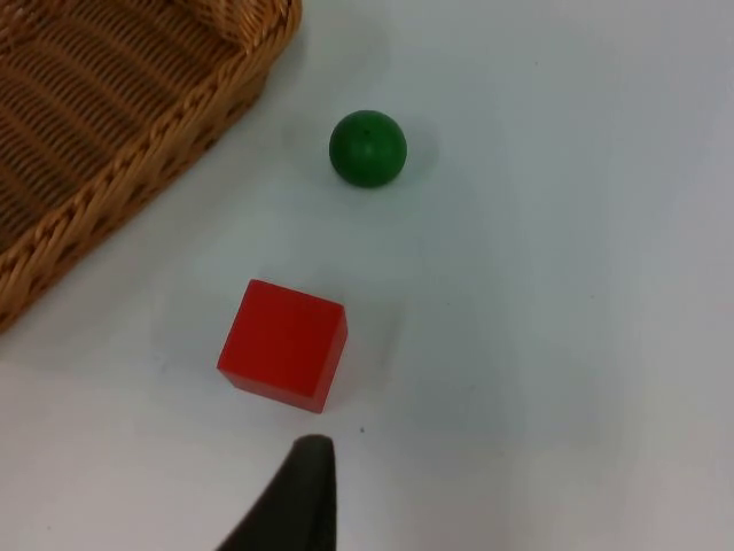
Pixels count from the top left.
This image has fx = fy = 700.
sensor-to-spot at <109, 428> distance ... 37.1 cm
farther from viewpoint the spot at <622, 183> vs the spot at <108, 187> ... the spot at <622, 183>
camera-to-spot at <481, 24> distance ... 45.9 cm
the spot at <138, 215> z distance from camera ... 41.4 cm
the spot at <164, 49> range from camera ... 43.4 cm
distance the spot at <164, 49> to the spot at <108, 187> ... 13.2 cm
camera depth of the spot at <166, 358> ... 38.3 cm
